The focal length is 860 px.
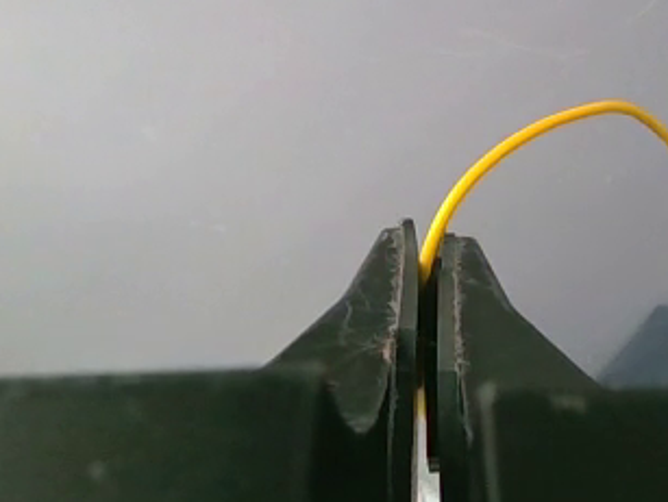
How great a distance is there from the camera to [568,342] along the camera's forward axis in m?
0.923

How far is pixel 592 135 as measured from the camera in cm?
82.7

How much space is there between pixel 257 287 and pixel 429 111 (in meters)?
0.229

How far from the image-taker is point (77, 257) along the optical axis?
774mm

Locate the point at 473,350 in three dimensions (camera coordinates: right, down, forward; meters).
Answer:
(0.015, 0.010, 0.090)

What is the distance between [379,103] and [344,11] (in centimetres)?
9.0

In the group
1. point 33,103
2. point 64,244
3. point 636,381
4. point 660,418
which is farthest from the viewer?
point 636,381

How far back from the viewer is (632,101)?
32.28 inches

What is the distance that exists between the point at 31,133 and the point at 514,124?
1.400ft

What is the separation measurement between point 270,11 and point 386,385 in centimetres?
67.2

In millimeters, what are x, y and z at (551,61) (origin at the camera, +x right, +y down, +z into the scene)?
(208, -181, 786)

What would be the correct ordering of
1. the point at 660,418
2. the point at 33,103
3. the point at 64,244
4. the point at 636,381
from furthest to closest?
the point at 636,381 > the point at 64,244 > the point at 33,103 > the point at 660,418

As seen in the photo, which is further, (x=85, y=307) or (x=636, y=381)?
(x=636, y=381)

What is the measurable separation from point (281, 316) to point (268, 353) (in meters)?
0.040

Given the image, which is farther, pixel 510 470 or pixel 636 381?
pixel 636 381

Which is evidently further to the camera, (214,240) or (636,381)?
(636,381)

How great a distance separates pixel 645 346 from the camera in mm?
883

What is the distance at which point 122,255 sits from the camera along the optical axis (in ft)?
2.565

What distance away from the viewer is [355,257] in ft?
2.717

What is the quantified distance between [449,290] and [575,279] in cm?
81.8

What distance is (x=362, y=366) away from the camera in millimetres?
87

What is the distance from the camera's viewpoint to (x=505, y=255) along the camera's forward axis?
2.830 ft

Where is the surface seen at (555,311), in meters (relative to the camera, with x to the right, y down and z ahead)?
(0.238, 0.066, 0.903)
